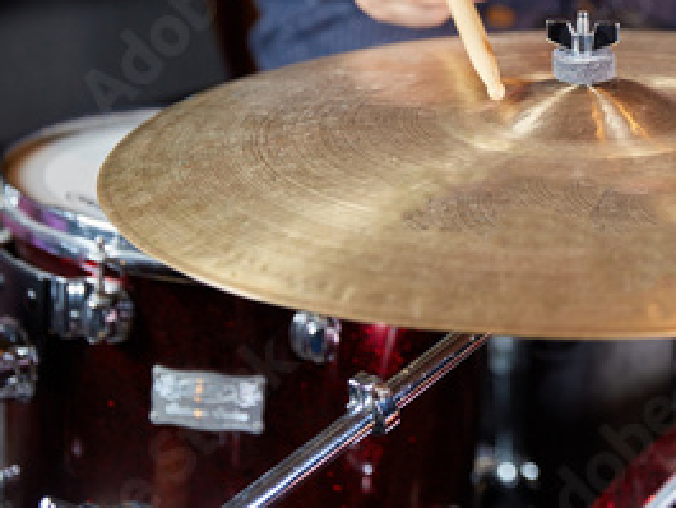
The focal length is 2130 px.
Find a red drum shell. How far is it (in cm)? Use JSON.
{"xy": [215, 465], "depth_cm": 144.9}
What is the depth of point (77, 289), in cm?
144.8
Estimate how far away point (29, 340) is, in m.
1.50
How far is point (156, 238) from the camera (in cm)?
123.0
